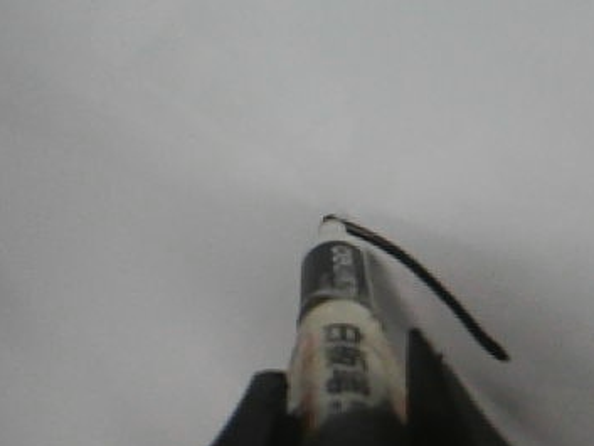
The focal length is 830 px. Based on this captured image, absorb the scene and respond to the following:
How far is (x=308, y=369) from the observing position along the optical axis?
0.377 feet

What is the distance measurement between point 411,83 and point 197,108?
74 mm

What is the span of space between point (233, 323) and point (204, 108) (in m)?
0.06

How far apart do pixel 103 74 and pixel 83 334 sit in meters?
0.10

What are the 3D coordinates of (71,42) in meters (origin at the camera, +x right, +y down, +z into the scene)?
(-0.069, -0.055, 0.259)

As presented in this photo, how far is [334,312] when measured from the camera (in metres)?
0.14

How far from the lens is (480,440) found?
0.288ft

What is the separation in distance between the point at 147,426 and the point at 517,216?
0.565 ft

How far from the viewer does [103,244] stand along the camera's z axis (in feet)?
0.91

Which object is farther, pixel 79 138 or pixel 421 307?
pixel 79 138

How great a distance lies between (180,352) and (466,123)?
0.439 feet

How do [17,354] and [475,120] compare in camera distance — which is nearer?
[475,120]

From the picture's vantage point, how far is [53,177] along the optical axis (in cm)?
29.1

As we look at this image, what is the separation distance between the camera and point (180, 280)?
249mm

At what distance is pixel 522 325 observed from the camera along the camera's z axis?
16.2cm

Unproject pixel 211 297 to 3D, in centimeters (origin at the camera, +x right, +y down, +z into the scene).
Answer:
(-2.5, 2.1, 24.0)

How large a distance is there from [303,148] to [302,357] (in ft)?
0.27

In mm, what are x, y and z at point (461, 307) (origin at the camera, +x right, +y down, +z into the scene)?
(34, 18, 171)

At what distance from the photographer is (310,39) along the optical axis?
186 mm

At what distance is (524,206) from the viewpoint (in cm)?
15.5

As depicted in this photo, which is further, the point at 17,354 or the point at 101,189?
the point at 17,354

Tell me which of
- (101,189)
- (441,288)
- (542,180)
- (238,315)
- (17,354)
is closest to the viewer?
(542,180)

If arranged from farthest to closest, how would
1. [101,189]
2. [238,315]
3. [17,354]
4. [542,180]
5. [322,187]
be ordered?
[17,354] > [101,189] > [238,315] > [322,187] > [542,180]
